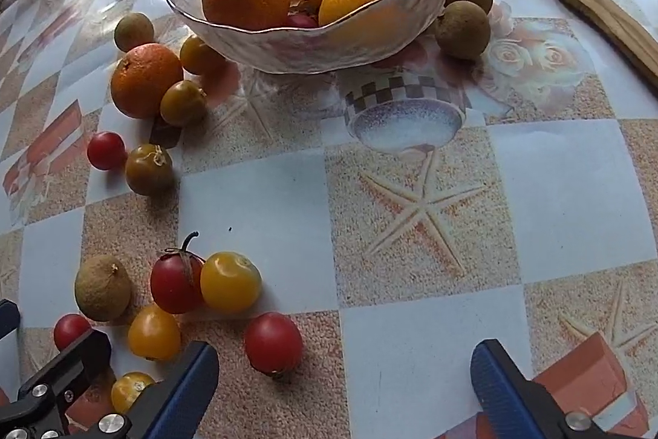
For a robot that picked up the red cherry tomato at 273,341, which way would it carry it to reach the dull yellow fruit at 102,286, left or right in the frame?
left
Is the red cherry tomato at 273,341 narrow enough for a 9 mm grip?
No.
